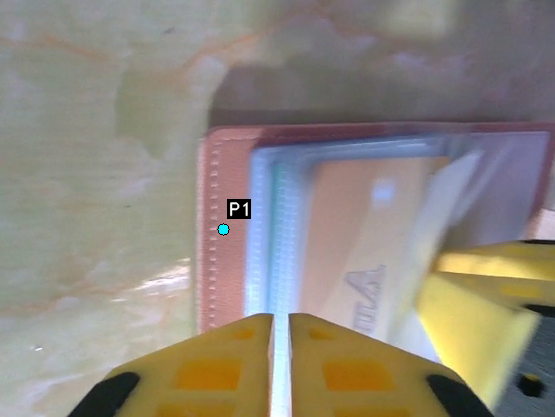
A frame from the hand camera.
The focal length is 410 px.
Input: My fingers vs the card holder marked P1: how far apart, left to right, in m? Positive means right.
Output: -0.016
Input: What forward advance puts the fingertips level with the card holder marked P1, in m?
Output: 0.023
